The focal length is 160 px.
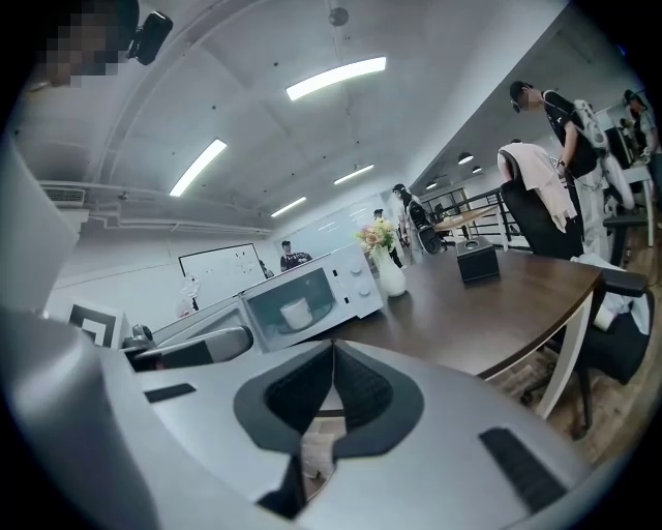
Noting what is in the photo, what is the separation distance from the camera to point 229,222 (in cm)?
384.5

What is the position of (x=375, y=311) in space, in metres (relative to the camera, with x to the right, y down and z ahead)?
(0.148, 0.170, 0.549)

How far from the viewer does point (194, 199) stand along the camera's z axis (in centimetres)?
278.1

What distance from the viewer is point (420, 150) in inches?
126.14

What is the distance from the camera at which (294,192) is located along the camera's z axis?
203.93 inches

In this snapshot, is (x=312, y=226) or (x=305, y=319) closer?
(x=305, y=319)

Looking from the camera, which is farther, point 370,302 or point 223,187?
point 223,187

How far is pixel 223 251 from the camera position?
200.1 cm

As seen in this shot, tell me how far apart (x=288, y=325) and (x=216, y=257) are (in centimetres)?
202.5

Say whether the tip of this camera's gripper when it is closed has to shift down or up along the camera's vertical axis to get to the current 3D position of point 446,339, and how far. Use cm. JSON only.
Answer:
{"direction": "down", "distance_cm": 10.4}

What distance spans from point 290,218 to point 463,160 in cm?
628.6

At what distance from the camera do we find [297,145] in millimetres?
3233

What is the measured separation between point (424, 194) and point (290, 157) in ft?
16.427

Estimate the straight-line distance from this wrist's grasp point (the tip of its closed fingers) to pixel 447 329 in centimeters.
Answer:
33.4

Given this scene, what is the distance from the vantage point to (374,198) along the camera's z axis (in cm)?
512.6

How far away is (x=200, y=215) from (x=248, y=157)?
1.844 meters

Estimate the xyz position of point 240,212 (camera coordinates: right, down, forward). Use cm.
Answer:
(-291.8, -159.6, 423.4)

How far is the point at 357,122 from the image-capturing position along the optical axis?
3029mm

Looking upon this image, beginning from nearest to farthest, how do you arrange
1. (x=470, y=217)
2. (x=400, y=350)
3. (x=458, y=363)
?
(x=458, y=363) → (x=400, y=350) → (x=470, y=217)

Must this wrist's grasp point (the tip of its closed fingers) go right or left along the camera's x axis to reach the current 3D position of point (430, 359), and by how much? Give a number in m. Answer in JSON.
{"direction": "right", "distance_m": 0.189}

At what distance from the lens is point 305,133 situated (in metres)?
2.920

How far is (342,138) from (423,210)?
10.265 ft

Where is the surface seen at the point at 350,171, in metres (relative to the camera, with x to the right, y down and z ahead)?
(0.537, -3.458, 5.268)

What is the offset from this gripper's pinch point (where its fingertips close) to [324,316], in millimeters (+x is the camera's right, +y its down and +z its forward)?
(-35, 136, 449)

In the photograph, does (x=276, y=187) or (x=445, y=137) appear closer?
(x=445, y=137)

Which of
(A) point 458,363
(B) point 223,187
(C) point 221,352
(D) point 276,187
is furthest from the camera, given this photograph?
(D) point 276,187

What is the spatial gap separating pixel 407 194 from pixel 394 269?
2.182 m
